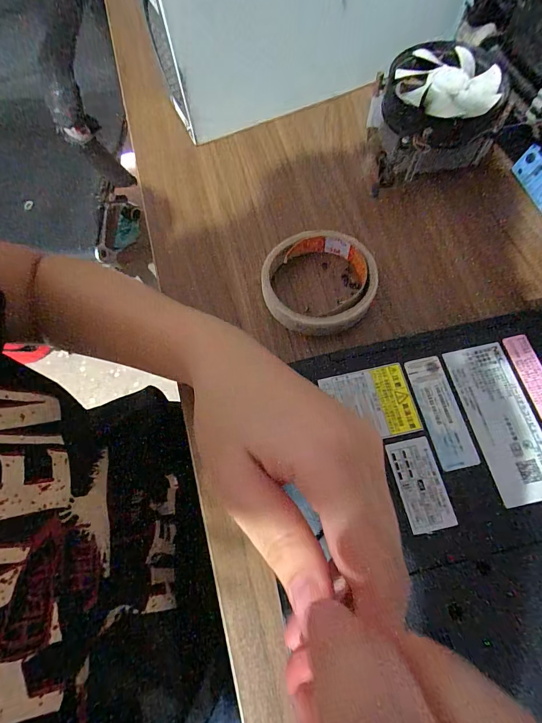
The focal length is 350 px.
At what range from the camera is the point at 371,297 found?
26.6 centimetres

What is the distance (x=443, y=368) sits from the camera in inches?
9.08

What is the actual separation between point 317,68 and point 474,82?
19.4 centimetres

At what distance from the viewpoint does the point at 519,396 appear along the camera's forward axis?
22.3 cm

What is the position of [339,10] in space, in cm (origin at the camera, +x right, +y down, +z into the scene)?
(6.3, -32.4, 32.7)

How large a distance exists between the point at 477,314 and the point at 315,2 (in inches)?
12.08

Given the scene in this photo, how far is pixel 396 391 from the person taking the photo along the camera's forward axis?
0.226 metres

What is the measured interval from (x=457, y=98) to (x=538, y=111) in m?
0.068

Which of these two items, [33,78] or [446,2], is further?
[33,78]

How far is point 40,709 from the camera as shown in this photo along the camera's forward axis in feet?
0.522

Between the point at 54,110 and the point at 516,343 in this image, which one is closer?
the point at 516,343

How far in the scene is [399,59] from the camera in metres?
0.300

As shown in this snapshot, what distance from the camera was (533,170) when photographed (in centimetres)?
31.1

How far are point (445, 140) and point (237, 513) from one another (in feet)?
1.073

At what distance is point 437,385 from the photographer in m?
0.227

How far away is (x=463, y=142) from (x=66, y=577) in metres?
0.420

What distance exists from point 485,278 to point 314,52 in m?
0.301

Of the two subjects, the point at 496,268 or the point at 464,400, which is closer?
the point at 464,400

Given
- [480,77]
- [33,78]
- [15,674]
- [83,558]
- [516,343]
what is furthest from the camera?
[33,78]

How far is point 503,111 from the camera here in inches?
11.07

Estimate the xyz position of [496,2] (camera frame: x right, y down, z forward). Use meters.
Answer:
(0.181, -0.287, 0.283)

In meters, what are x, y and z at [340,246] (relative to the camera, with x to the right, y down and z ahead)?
(0.058, -0.096, 0.296)

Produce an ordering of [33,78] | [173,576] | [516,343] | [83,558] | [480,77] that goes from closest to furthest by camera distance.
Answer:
1. [83,558]
2. [516,343]
3. [480,77]
4. [173,576]
5. [33,78]
